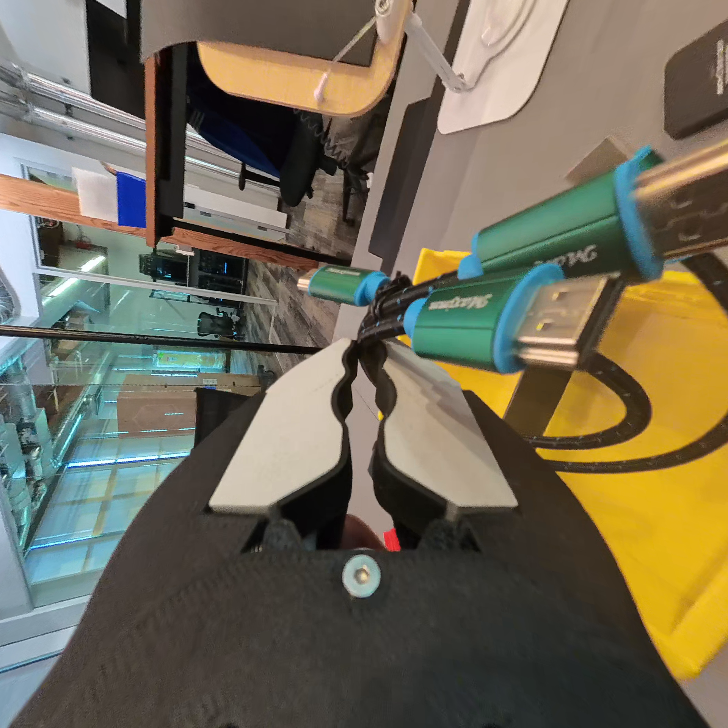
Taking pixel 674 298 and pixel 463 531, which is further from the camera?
pixel 674 298

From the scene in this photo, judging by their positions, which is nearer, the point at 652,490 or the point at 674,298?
the point at 674,298

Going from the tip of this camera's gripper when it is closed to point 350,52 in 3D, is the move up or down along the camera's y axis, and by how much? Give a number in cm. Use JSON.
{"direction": "up", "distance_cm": 29.6}

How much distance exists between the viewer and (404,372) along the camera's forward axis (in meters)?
0.102

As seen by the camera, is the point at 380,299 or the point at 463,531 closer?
the point at 463,531

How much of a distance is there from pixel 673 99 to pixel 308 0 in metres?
0.333

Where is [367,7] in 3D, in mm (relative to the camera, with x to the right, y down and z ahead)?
(3, -332, 284)

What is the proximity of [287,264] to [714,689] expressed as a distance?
9.591 feet

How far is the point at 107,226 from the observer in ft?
6.981

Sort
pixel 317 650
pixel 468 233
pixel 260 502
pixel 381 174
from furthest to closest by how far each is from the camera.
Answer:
pixel 381 174 → pixel 468 233 → pixel 260 502 → pixel 317 650

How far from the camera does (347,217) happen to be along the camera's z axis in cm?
235.3

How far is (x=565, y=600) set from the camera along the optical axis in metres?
0.049

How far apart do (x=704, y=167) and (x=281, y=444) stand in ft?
0.306

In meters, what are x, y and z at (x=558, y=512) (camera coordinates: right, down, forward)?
(0.039, 0.030, 0.062)

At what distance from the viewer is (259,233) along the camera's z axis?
392.1cm

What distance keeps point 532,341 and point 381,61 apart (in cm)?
38.4

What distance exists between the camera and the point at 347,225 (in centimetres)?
235.8

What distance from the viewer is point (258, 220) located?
3666mm

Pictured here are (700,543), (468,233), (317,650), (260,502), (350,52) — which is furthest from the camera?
(468,233)

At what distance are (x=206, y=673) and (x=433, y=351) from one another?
0.212 ft

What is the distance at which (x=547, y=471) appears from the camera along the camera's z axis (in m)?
0.070

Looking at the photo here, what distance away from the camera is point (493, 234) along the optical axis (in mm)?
74

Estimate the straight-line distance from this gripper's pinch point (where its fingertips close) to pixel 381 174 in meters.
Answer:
0.596

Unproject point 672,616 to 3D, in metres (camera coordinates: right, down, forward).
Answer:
(0.204, 0.167, 0.202)

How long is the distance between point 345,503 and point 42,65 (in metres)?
4.982

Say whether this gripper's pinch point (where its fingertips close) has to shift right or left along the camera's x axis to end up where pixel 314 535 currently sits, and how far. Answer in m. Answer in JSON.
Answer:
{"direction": "left", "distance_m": 0.018}

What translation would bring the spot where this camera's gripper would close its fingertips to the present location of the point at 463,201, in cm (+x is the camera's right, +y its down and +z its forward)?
(13.6, -21.1, 27.4)
